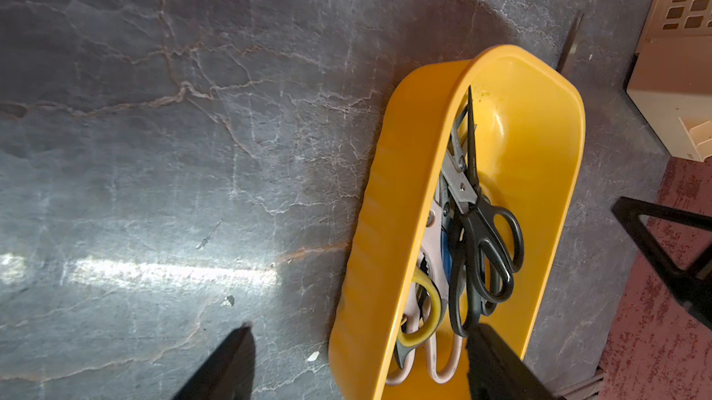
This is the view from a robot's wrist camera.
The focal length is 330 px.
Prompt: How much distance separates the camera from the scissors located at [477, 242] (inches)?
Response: approx. 9.2 inches

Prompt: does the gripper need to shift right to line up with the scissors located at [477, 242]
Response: yes

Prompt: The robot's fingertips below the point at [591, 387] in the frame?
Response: no

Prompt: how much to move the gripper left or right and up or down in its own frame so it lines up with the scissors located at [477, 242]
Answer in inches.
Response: right by 3.3 inches and down by 2.8 inches

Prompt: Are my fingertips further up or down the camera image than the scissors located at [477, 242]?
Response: down

